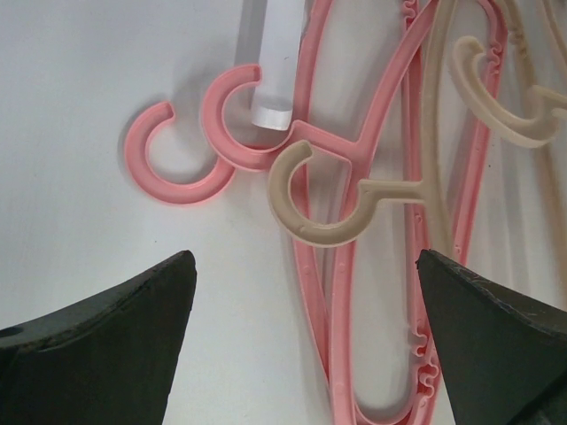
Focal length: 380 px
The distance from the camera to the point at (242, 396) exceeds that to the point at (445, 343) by 6 inches.
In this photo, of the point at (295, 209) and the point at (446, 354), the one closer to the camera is the point at (446, 354).
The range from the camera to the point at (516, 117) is 12 inches.
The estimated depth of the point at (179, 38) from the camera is 12 inches.
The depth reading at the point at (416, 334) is 11 inches.
